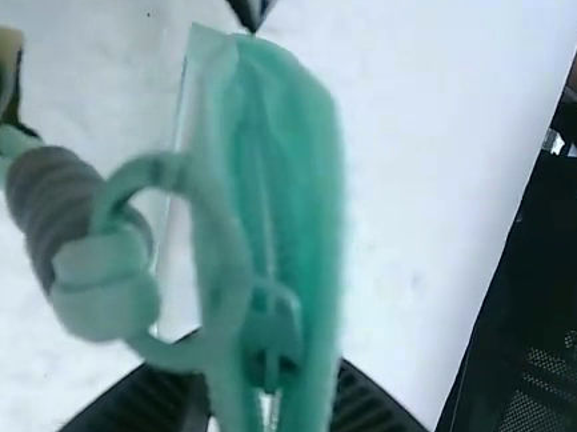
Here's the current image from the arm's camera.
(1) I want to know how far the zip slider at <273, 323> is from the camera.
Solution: 10.0 centimeters
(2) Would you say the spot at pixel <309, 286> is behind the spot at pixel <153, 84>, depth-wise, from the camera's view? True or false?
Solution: False
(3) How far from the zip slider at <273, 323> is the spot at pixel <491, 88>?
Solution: 41.2 centimeters
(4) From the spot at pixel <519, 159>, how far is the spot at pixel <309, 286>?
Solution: 46.2 centimeters
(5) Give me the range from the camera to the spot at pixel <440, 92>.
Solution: 42.3 centimeters
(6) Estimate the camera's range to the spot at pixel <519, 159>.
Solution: 51.8 centimeters
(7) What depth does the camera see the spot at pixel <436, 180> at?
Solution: 44.6 centimeters
